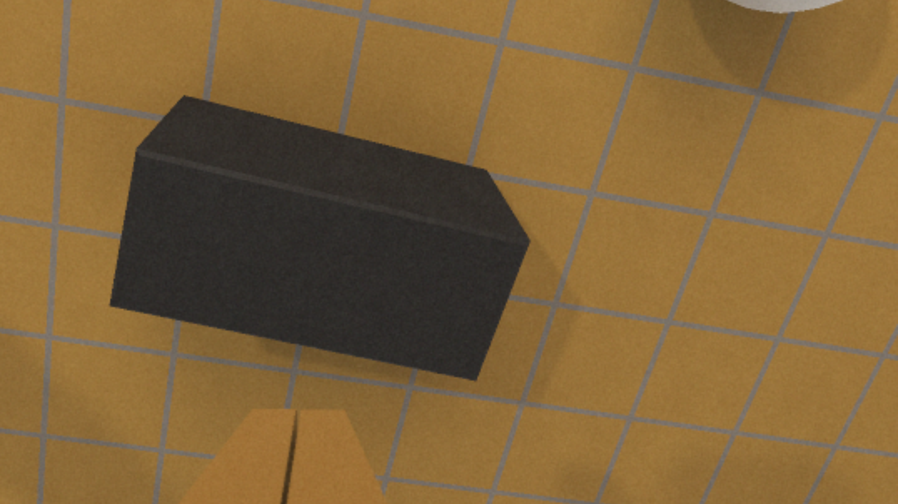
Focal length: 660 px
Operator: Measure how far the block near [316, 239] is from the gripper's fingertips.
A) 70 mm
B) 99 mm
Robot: B) 99 mm
